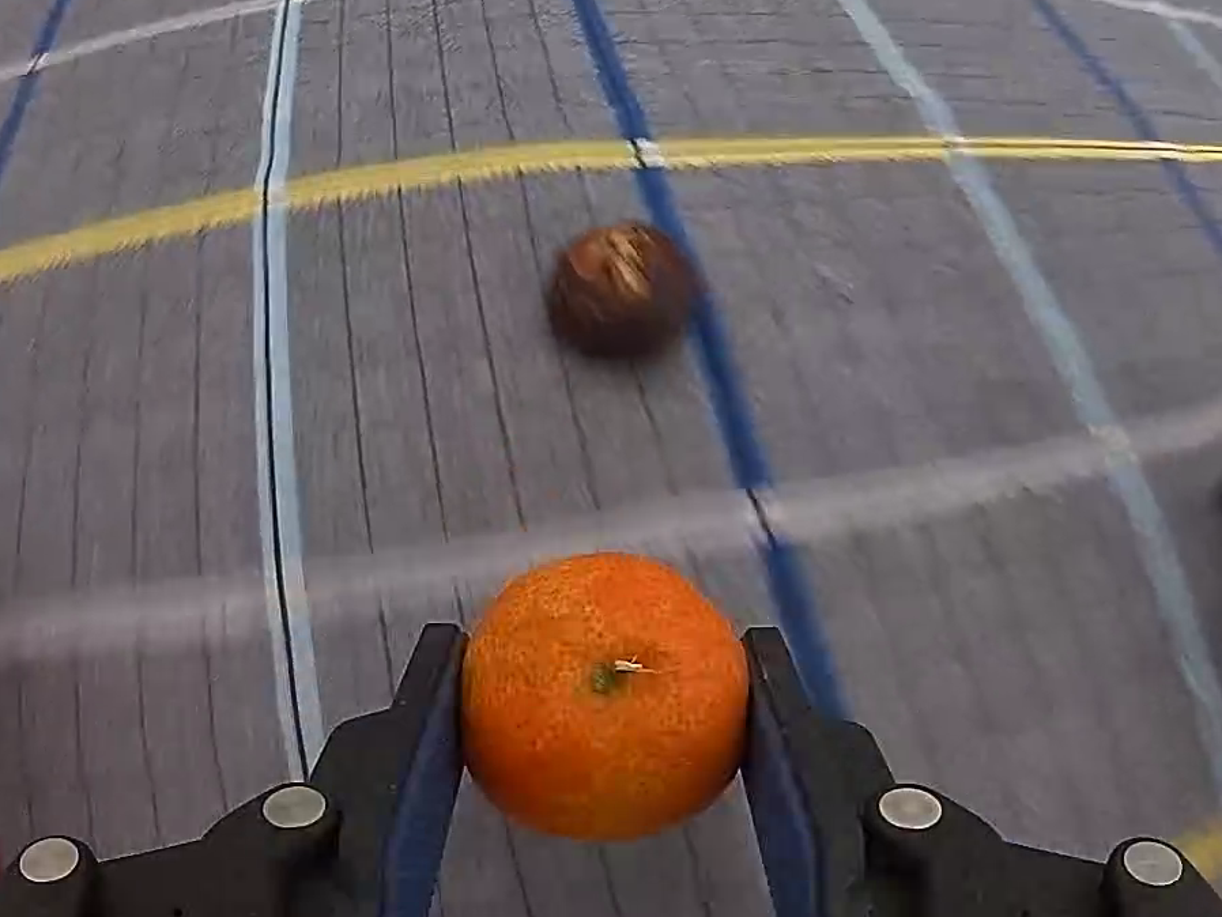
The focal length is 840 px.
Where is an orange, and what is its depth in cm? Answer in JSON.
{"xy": [604, 678], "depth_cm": 9.3}
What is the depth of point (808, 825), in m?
0.07
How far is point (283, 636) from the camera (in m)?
0.16
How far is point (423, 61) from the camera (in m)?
0.24
